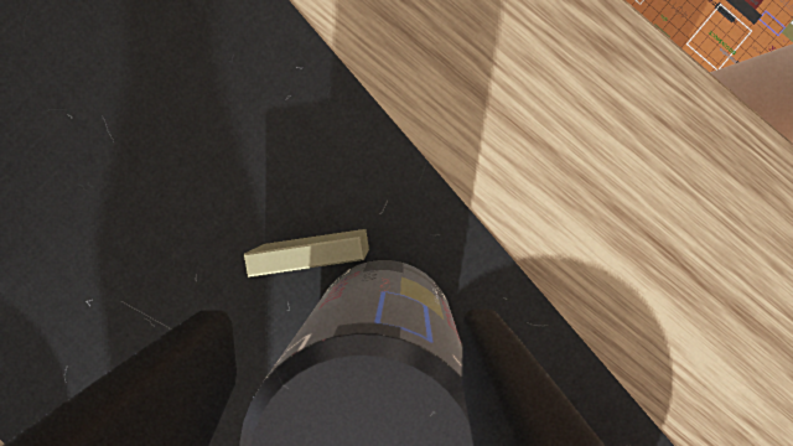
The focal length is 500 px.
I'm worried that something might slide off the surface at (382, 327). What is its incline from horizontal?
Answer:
90 deg
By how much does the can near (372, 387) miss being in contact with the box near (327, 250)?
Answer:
5 millimetres
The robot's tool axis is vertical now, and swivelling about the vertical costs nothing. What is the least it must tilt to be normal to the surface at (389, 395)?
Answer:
0 deg
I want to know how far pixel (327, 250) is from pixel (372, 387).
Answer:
95 millimetres
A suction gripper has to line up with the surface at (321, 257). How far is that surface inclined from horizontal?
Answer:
1 deg
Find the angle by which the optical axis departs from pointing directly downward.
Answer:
6 deg
